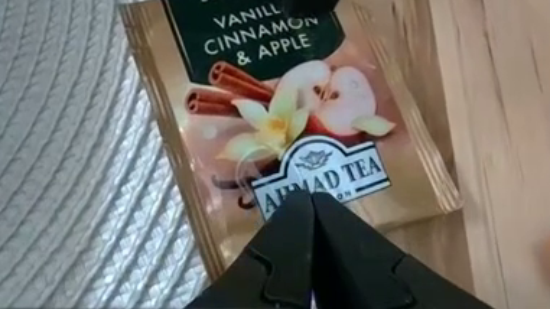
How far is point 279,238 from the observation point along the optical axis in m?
0.08

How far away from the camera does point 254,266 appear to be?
0.07 metres

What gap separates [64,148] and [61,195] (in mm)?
15

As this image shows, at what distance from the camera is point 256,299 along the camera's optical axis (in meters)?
0.06

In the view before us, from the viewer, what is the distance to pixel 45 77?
0.15 meters

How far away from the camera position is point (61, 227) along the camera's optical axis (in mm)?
139

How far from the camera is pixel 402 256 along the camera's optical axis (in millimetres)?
75

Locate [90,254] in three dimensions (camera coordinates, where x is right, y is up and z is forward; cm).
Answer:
(-5.4, -2.9, 13.6)

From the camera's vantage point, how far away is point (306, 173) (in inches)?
4.48

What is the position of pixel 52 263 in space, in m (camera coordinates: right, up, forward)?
(-0.064, -0.031, 0.136)

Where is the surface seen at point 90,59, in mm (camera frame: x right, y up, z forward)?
(-61, 31, 153)

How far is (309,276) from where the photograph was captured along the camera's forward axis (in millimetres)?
69

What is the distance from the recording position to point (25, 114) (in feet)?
0.48

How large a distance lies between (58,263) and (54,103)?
0.166ft
